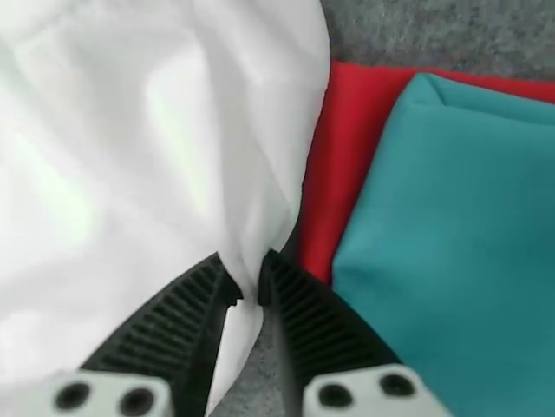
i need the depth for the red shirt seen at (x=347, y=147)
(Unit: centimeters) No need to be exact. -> 14 centimeters
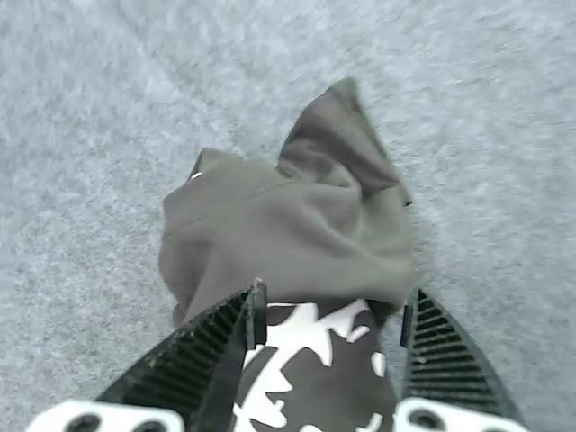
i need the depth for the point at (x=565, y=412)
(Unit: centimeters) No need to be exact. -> 22 centimeters
